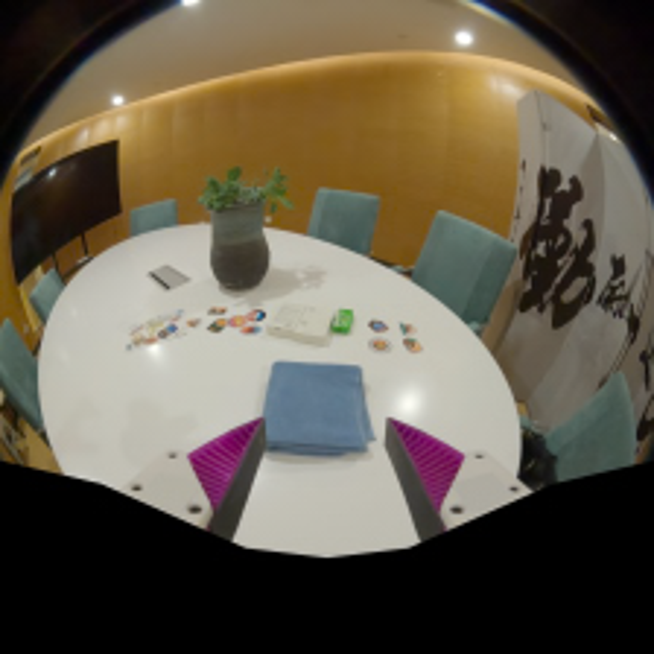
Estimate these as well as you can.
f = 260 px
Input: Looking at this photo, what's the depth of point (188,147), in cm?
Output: Approximately 244.5cm.
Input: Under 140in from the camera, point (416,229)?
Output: Yes.
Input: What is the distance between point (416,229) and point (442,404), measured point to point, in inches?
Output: Looks like 95.9in.
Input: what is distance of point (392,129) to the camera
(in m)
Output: Roughly 1.974m from the viewpoint.
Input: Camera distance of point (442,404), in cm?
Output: About 46.9cm.
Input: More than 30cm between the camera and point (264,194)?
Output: Yes.
